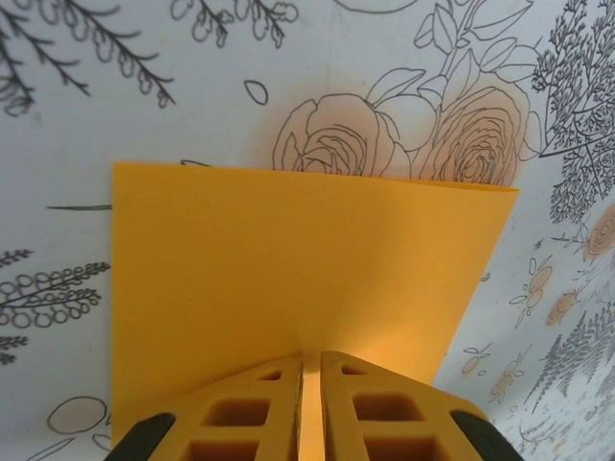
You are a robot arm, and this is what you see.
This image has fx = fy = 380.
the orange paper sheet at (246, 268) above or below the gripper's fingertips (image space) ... above
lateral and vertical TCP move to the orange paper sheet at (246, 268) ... left 1.3 cm and up 3.5 cm
